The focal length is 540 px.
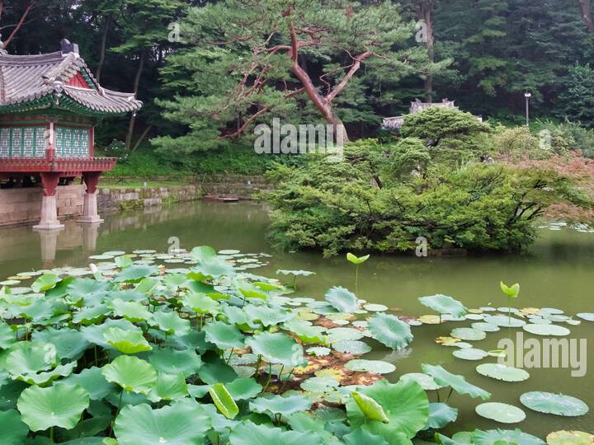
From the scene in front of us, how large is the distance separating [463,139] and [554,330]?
519cm

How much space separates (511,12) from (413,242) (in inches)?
880

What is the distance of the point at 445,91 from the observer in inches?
1017

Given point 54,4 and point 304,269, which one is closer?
point 304,269

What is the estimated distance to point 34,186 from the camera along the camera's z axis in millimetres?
13374

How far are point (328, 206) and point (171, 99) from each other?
59.6 feet

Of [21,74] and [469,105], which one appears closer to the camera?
[21,74]

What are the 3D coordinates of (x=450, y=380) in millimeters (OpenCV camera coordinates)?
(840, 859, 3041)

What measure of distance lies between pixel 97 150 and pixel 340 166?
1654cm

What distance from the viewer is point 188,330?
3450 millimetres

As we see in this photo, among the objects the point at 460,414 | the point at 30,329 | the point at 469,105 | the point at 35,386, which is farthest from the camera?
the point at 469,105

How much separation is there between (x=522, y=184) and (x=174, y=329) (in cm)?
601

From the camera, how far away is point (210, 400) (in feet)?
9.94

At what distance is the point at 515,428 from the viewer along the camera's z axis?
3026mm

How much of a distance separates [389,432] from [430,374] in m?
0.92

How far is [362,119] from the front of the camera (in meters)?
23.8

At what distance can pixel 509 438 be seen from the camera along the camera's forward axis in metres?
2.65

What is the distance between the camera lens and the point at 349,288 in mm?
6257

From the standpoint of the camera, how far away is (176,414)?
7.39 ft

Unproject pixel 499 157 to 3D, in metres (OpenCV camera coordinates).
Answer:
(3.59, -1.16, 9.48)

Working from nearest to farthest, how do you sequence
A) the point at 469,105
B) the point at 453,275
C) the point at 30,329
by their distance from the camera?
the point at 30,329 → the point at 453,275 → the point at 469,105

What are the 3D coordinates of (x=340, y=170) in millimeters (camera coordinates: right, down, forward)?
(721, -884, 8932)

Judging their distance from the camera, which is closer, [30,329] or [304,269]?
[30,329]
